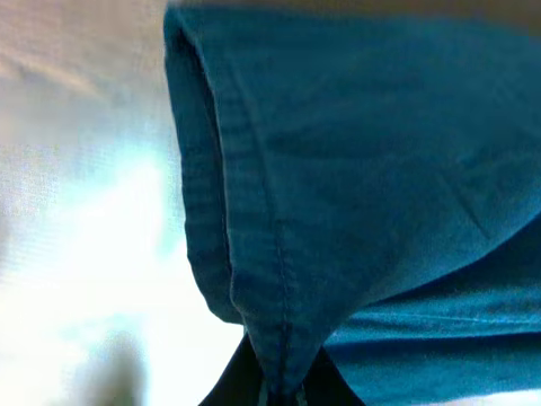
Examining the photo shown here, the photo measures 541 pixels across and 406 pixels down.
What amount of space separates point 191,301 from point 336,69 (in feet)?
0.776

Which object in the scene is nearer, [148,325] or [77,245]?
[77,245]

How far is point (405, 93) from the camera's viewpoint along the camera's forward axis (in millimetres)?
262

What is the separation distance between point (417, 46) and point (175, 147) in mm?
196

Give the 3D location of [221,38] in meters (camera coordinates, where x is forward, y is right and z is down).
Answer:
(0.251, -0.033, -0.112)

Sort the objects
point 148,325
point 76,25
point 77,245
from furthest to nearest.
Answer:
1. point 148,325
2. point 77,245
3. point 76,25

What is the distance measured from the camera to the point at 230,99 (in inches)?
9.56

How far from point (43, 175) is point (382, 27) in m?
0.278

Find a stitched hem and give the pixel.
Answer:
[242, 226]

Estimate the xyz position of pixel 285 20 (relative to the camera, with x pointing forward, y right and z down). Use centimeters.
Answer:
(25.6, 1.1, -12.8)

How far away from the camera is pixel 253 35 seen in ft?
0.829

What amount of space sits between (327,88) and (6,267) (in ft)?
0.976

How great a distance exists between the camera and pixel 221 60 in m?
0.248

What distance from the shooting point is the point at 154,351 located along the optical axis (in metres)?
0.357

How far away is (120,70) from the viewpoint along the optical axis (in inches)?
10.35

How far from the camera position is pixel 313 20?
0.258 meters

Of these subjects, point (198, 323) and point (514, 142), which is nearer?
point (514, 142)

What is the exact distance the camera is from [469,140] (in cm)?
26.3
